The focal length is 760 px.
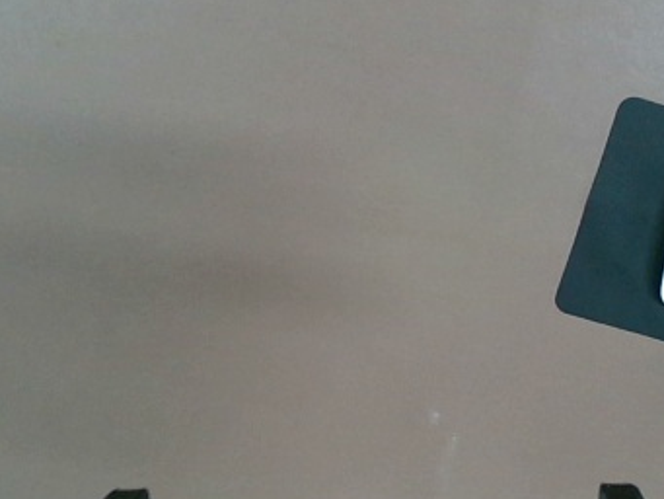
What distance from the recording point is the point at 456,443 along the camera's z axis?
1.892 ft

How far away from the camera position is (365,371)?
1.878 ft

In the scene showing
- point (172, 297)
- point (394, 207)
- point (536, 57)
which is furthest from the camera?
point (172, 297)

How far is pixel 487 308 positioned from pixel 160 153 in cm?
26.1

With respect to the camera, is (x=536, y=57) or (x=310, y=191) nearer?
(x=536, y=57)

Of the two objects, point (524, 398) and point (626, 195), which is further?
point (524, 398)

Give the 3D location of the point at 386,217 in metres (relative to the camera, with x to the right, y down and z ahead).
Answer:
(0.040, -0.023, 0.542)

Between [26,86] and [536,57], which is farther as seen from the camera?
[26,86]

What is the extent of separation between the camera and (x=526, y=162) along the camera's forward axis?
0.52 meters

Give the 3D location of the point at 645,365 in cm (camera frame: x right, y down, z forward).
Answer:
(23.3, 8.7, 54.2)

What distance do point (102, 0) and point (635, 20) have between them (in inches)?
14.41

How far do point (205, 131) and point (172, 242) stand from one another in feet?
0.28

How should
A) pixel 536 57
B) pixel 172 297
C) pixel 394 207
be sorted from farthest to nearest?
1. pixel 172 297
2. pixel 394 207
3. pixel 536 57

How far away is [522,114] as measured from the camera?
51.1cm

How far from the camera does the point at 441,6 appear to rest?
19.74 inches

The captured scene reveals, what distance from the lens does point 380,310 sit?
0.56 m

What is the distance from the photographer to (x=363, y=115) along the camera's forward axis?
0.53 m

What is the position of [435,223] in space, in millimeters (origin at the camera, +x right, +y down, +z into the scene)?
(75, -19, 538)

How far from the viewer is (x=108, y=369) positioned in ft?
1.97

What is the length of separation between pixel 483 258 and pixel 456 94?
0.390 ft

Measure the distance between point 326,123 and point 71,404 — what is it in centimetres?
29.4

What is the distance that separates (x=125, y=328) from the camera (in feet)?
1.94

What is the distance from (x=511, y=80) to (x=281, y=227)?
7.62 inches
